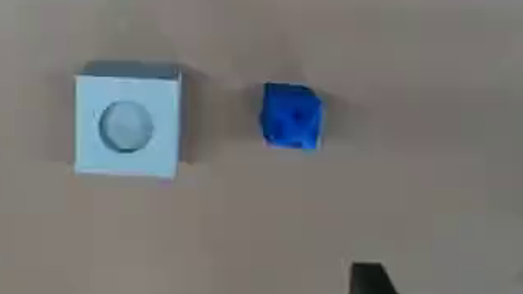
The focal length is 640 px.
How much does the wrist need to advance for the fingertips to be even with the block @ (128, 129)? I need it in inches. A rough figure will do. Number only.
16
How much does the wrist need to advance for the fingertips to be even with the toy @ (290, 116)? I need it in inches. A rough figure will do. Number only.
16
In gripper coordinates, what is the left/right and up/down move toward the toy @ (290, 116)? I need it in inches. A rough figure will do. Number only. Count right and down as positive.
[+3, +2]
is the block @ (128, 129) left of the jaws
yes
